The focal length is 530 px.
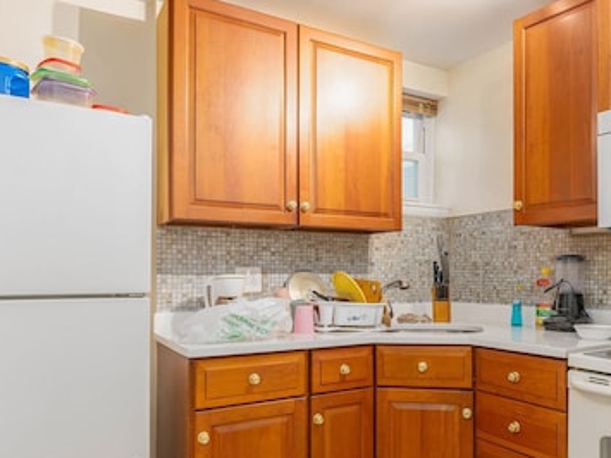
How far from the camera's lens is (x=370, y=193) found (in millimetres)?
2544

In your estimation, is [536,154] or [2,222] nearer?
[2,222]

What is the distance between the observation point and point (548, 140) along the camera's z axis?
2.09 metres

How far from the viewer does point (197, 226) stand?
247cm

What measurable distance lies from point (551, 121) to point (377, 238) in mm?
1107

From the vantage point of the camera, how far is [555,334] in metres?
2.02

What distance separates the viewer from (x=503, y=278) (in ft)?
8.57

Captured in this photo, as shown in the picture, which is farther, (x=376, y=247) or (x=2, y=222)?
(x=376, y=247)

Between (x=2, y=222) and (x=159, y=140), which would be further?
(x=159, y=140)

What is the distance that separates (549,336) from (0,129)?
6.28 ft

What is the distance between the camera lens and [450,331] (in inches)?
91.4

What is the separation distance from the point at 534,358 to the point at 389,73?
1.57 m

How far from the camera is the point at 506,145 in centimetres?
267

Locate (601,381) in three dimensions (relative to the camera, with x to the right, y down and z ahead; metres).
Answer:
(0.88, 0.45, 1.44)

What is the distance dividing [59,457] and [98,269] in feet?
1.75

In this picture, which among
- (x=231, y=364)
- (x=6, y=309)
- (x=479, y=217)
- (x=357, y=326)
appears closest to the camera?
(x=6, y=309)

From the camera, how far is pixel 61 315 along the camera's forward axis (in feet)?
5.27

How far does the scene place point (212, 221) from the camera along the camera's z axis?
7.34 feet

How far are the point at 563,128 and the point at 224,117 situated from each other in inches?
53.6

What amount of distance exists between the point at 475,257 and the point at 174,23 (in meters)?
1.79

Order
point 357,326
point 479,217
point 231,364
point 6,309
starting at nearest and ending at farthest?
point 6,309 < point 231,364 < point 357,326 < point 479,217

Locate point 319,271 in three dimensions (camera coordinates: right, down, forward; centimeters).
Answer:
(8, 22, 272)

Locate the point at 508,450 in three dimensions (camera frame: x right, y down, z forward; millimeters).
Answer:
(737, 804, 1791)
